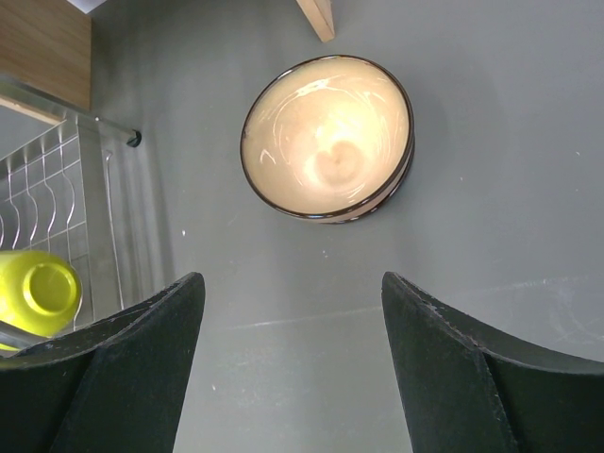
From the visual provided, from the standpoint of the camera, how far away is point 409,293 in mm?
116

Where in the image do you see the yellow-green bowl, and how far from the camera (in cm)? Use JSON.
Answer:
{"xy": [38, 293], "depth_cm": 38.1}

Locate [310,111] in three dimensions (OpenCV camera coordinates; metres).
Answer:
(0.007, -0.097, 0.306)

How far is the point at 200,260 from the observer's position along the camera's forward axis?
16.76 inches

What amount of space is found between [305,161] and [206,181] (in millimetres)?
165

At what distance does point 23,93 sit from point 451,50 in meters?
0.421

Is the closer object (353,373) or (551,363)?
(551,363)

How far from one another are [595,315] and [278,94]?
0.954 ft

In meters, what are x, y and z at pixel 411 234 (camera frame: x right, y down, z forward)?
(0.099, 0.004, 0.331)

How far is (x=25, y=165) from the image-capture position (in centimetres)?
53.4

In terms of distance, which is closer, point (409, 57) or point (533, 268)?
point (533, 268)

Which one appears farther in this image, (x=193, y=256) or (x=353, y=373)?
(x=193, y=256)

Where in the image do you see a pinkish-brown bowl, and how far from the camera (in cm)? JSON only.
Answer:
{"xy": [326, 136], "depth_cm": 31.9}

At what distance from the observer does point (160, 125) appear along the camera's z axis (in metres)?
0.482

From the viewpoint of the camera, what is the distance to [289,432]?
0.354 m

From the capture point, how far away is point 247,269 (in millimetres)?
398

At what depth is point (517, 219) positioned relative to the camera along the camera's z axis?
0.978ft

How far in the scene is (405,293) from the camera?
0.388 feet

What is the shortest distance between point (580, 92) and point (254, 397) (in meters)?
0.398
